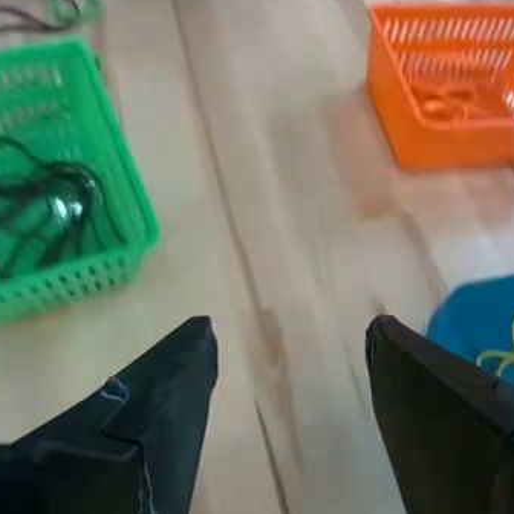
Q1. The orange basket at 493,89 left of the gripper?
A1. no

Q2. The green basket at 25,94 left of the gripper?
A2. yes

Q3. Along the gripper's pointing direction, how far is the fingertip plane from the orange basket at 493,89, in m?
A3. 0.319 meters

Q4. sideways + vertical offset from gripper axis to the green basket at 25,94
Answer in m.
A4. 0.150 meters to the left, then 0.041 meters up

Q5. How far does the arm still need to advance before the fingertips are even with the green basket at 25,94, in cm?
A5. 22.3 centimeters

